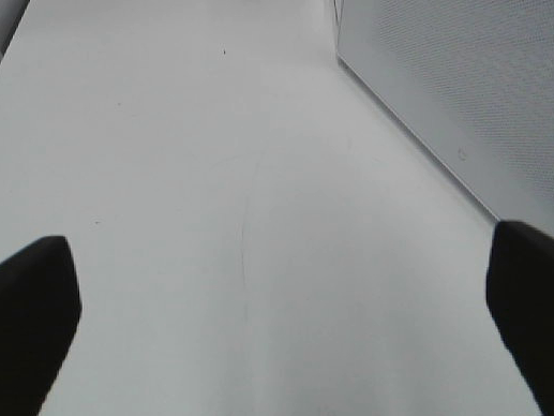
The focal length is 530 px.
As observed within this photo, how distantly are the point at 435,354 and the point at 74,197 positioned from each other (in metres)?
0.302

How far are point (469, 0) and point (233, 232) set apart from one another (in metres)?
0.238

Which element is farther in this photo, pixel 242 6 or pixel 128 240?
pixel 242 6

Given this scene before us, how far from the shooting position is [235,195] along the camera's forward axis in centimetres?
44.0

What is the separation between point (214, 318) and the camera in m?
0.380

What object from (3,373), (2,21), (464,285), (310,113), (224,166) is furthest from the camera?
(2,21)

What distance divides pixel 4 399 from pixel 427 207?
37.9 centimetres

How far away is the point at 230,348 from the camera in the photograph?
14.48 inches

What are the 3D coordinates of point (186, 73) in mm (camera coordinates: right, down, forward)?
(-91, -136, 527)

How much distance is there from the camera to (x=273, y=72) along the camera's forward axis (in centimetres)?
52.7

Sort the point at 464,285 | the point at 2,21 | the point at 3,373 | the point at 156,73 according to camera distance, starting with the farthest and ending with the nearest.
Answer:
the point at 2,21, the point at 156,73, the point at 464,285, the point at 3,373

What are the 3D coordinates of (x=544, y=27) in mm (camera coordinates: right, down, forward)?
(153, -103, 296)

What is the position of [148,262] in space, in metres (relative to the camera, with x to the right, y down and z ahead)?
(-0.097, 0.040, 0.405)

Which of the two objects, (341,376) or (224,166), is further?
(224,166)

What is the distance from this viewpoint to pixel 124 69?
0.530 m

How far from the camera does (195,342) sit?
37.0 centimetres

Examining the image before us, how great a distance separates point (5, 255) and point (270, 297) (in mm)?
203

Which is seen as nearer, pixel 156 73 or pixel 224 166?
pixel 224 166

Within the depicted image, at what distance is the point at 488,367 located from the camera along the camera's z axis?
0.361 metres

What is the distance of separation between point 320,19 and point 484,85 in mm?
269

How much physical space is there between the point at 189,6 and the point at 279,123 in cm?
21.0

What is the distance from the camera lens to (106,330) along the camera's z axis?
1.232 feet

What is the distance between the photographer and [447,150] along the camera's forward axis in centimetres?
42.9
